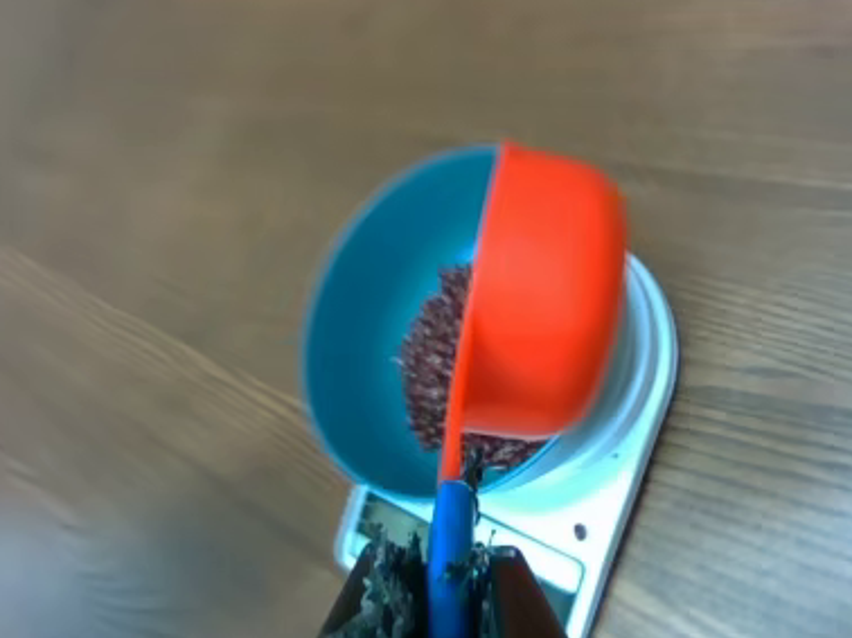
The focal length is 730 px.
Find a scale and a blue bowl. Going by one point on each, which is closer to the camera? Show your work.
Scale: pixel (555, 510), depth ≈ 35.5 cm
Blue bowl: pixel (411, 235), depth ≈ 39.4 cm
Compare the depths: 35.5 < 39.4
Answer: scale
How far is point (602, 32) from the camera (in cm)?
47.3
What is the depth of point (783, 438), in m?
0.34
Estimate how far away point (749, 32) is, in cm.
41.7
